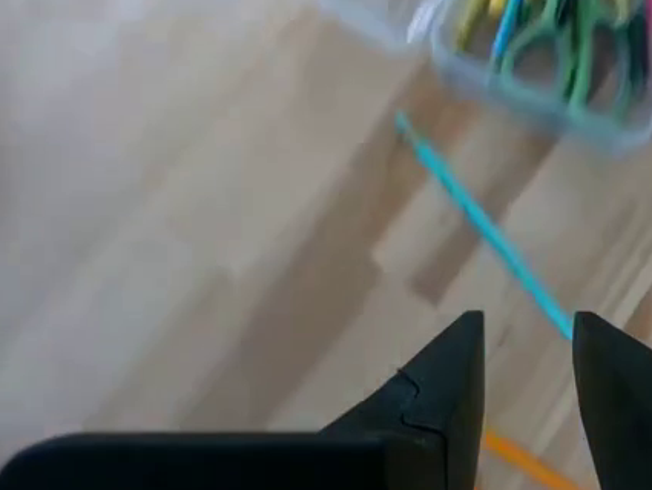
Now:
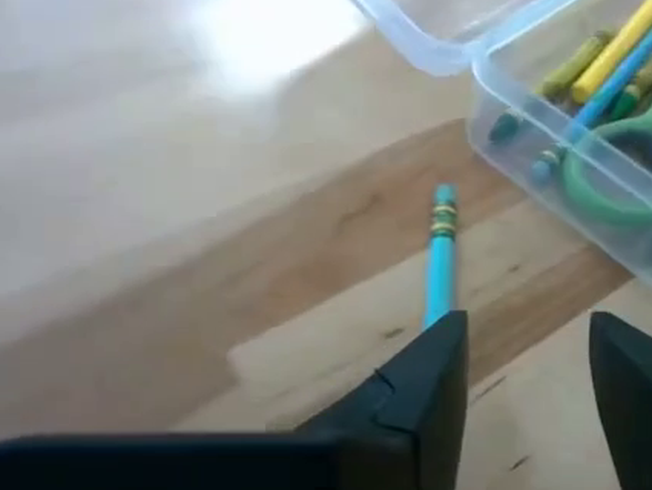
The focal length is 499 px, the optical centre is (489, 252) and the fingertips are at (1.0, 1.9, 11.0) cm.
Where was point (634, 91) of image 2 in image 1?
out of view
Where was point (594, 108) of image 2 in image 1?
[507, 21]
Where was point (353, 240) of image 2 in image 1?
[401, 167]
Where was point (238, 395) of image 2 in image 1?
[382, 288]
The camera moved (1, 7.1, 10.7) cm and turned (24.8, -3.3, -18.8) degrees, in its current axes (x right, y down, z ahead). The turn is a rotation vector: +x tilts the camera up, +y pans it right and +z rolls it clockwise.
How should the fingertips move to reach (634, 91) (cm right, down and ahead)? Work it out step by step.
Same point in image 1: out of view, so can't triangulate
Depth: about 20.6 cm
Right of the camera = (x - centre x) * depth / focal length = (634 - 489) * 20.6 / 499 = 6.0 cm
Down from the camera = (y - centre y) * depth / focal length = (91 - 252) * 20.6 / 499 = -6.6 cm
Offset = (right, down, depth) - fingertips = (6.0, -6.6, 20.6) - (1.0, 1.9, 11.0) = (5.0, -8.5, 9.6) cm
Between the fingers? no
